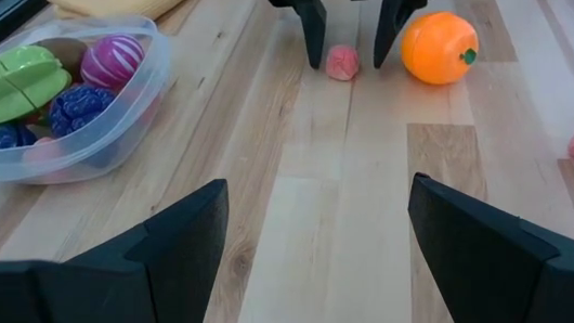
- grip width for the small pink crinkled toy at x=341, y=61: 3 cm
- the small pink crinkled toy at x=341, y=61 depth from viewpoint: 30 cm
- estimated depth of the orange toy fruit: 26 cm
